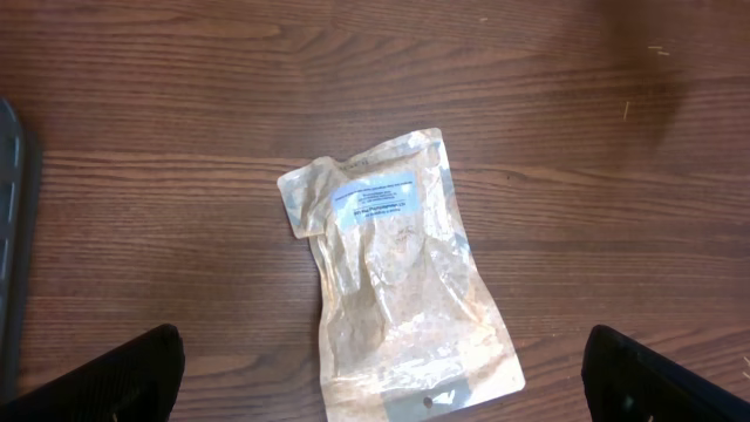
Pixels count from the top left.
**Which direction and how far sideways to align the fingertips with the bag at (420, 361)?
A) 3.4 cm left B) 3.4 cm right**
B)

**Which direction and how far sideways to align the fingertips with the label at (379, 197)?**
0.2 cm right

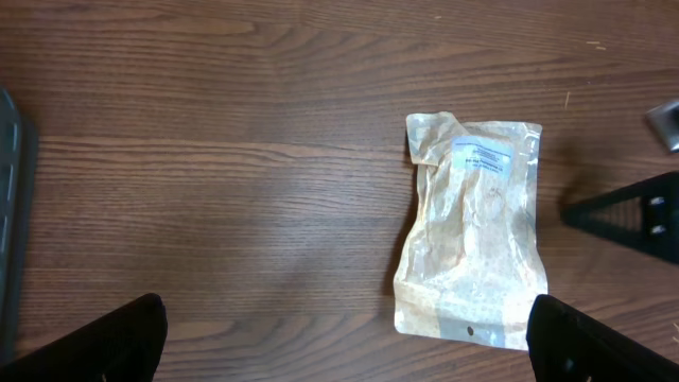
**Which direction and how far sideways to align the fingertips with the label at (480, 153)?
A) 13.4 cm left B) 13.4 cm right**
B)

**Which direction and how far sideways to align the fingertips with the bag at (470, 279)?
A) 11.7 cm right B) 11.7 cm left**
A)

